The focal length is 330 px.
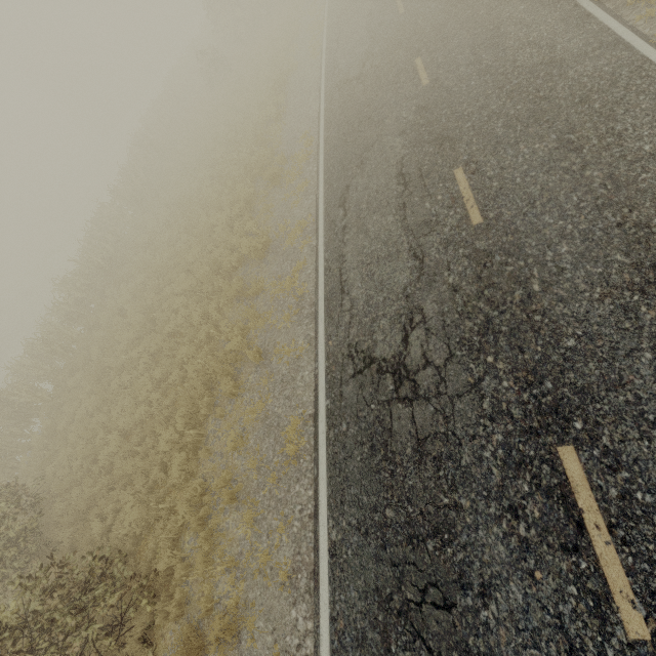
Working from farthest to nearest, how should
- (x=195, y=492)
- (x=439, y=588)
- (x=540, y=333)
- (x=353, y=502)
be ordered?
(x=195, y=492) → (x=353, y=502) → (x=540, y=333) → (x=439, y=588)

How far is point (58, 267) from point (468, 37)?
32.8 meters

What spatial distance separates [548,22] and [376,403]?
1000cm

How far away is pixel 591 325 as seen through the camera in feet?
14.8

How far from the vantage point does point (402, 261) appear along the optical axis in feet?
22.5

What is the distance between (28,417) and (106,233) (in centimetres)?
1066

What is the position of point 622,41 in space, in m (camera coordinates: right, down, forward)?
(5.87, -5.70, 6.53)

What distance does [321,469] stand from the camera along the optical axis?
5812 millimetres

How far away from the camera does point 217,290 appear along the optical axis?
11023mm

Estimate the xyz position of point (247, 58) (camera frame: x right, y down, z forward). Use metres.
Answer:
(-5.59, -18.70, 22.80)

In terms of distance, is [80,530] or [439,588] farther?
[80,530]

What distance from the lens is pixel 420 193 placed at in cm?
747

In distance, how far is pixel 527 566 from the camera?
3.76 meters

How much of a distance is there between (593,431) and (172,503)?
325 inches

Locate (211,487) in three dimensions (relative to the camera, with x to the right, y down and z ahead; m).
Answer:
(-2.51, 3.44, 7.07)

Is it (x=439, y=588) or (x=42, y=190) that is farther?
(x=42, y=190)

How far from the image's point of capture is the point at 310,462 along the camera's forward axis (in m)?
6.13

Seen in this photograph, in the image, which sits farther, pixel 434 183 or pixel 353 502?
pixel 434 183

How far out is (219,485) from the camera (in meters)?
6.88

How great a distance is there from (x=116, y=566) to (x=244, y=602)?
402 cm

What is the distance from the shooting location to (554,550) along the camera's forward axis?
370 cm

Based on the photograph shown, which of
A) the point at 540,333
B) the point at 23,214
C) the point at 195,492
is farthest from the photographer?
the point at 23,214
